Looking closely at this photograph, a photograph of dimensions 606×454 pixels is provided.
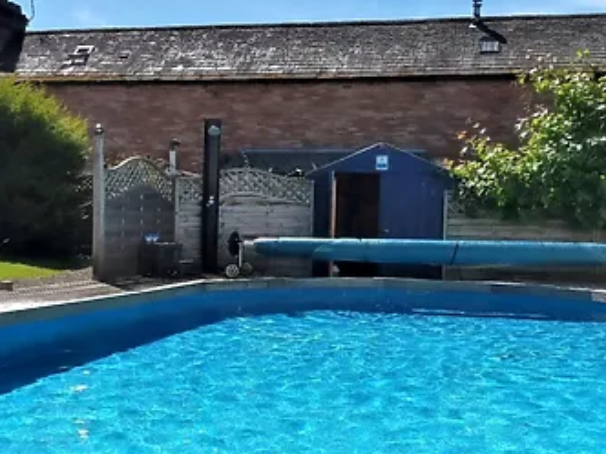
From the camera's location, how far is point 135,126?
18115mm

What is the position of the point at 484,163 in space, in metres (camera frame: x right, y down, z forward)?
(2.73, -0.96, 12.37)

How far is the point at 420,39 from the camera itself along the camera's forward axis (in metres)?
18.2

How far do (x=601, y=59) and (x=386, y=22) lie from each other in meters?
4.86

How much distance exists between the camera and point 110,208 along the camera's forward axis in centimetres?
1047

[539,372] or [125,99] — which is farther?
[125,99]

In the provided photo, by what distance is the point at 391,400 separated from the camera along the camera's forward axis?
213 inches

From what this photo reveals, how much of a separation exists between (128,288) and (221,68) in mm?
9722

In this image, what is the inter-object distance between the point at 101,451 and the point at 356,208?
37.3 ft

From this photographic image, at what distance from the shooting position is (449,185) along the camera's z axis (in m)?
12.3

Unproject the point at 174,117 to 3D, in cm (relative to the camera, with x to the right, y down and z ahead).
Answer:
(-285, -241, 1797)

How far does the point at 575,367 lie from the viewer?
257 inches

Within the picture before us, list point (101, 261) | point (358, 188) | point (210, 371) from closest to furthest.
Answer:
point (210, 371), point (101, 261), point (358, 188)

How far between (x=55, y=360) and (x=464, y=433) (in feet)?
11.3

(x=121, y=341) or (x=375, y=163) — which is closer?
(x=121, y=341)

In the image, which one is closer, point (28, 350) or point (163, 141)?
point (28, 350)

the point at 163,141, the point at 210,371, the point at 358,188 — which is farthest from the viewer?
the point at 163,141

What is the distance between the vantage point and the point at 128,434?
14.4ft

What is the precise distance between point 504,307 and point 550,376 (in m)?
3.78

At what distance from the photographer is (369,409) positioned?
5138 millimetres

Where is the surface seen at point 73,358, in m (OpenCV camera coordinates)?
(-1.88, 1.08, 6.54)

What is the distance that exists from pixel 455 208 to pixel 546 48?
6.67 m

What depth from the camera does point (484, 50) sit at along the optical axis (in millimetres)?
17397
